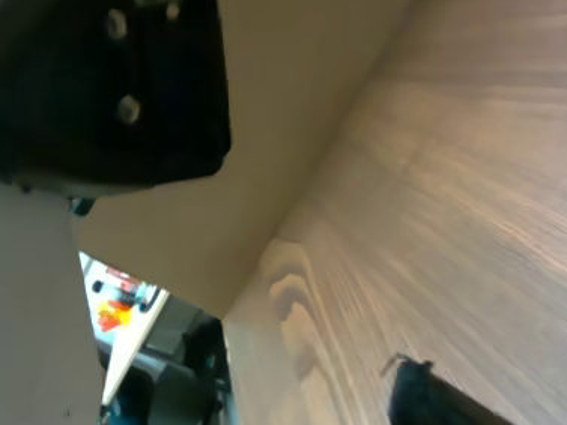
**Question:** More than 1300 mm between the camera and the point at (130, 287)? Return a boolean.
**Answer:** True

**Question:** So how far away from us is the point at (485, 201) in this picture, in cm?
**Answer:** Its depth is about 46.2 cm.

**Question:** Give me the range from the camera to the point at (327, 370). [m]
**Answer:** About 0.555 m from the camera.

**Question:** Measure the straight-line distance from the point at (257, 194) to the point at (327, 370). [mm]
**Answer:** I'd say 365 mm.

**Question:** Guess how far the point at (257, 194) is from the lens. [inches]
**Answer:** Roughly 33.2 in.

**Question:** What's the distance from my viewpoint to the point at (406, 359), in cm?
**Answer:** 45.8 cm from the camera.

